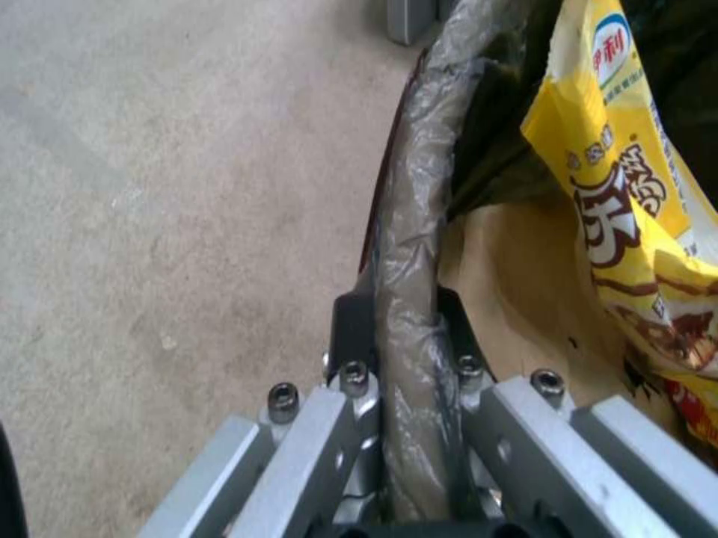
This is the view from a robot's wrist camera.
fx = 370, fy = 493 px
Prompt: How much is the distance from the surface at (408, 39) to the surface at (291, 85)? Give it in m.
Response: 0.234

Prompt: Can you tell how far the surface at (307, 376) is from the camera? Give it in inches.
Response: 16.9

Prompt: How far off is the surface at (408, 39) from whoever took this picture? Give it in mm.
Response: 692

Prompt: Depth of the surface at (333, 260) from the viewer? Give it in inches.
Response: 19.6

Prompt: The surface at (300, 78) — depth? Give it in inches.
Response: 26.1

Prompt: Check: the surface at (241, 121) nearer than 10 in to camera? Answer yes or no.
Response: No

